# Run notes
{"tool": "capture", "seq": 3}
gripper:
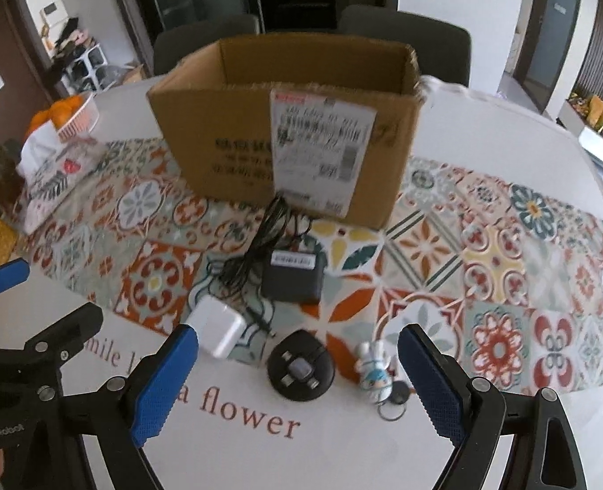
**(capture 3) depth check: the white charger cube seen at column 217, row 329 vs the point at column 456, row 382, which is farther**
The white charger cube seen at column 217, row 329

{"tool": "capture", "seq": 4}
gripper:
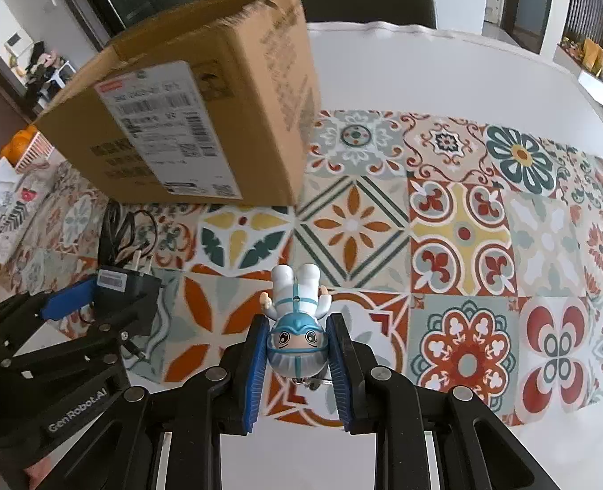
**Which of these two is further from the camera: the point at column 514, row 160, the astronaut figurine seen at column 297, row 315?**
The point at column 514, row 160

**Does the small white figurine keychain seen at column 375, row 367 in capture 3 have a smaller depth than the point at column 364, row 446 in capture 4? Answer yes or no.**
No

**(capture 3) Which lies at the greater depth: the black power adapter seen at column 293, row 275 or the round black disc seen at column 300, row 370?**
The black power adapter

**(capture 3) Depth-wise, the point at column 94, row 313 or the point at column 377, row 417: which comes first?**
The point at column 94, row 313

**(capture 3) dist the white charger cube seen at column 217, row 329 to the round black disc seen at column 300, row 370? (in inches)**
3.0 inches

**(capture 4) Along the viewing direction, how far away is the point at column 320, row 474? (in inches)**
5.4 inches

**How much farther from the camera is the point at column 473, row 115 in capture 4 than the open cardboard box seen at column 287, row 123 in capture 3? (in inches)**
1.8 inches

